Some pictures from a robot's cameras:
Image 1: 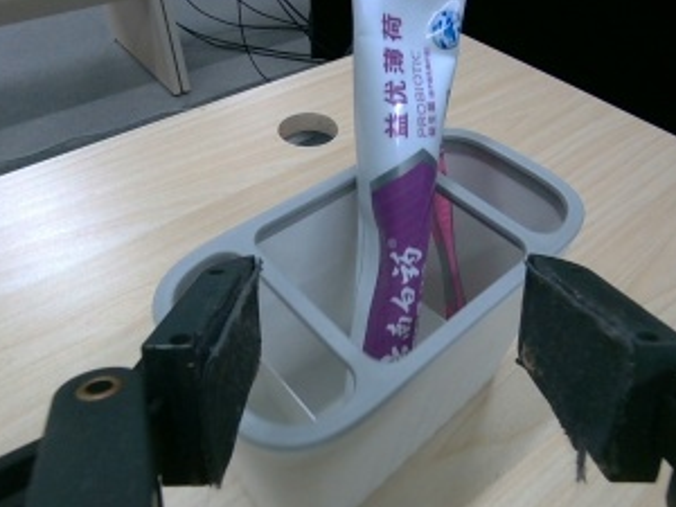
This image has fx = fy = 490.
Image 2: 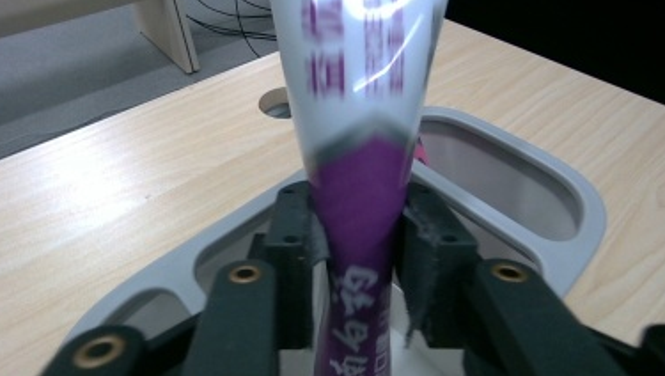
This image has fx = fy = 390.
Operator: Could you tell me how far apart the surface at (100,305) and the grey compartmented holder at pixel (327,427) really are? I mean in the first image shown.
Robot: About 21.0 cm, straight-line.
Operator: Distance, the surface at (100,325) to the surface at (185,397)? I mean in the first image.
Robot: About 23.0 cm apart.
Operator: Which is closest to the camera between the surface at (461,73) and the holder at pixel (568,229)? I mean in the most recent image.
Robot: the holder at pixel (568,229)
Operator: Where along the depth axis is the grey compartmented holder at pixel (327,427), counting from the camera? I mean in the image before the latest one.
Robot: About 11.9 cm.
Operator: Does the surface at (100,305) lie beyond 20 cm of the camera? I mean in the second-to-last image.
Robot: yes
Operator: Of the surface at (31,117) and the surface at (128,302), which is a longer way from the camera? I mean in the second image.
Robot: My answer is the surface at (31,117).
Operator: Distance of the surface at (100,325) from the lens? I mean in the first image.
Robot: Maybe 27.2 cm.
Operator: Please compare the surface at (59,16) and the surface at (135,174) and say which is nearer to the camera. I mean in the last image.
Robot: The surface at (135,174), it seems.
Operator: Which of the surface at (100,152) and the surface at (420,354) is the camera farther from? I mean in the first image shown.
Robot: The surface at (100,152) is farther.
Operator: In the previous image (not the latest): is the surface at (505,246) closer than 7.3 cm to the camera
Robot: no
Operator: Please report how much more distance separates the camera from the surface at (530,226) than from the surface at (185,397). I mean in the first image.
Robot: by 12.5 cm
